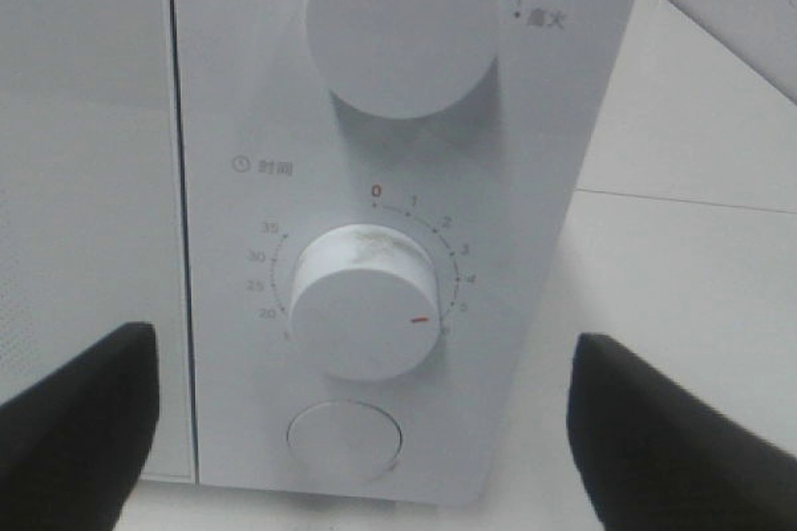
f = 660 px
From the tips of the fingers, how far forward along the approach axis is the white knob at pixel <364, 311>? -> 35 mm
